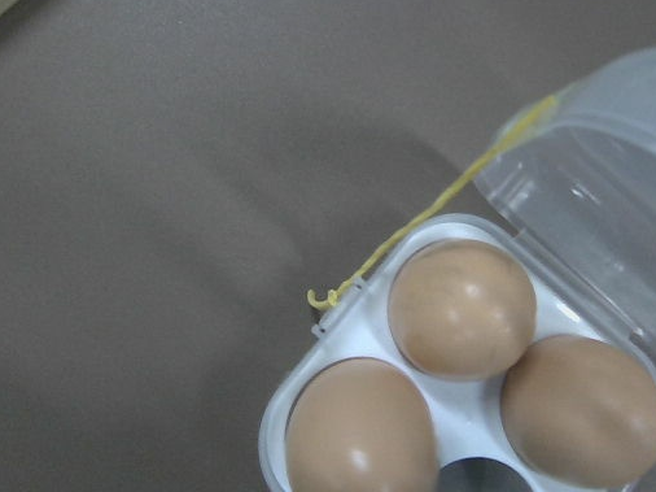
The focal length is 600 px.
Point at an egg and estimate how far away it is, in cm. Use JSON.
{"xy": [361, 432], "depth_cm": 15.6}
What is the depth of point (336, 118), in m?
0.225
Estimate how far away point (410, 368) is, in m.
0.185
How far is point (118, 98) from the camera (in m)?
0.213
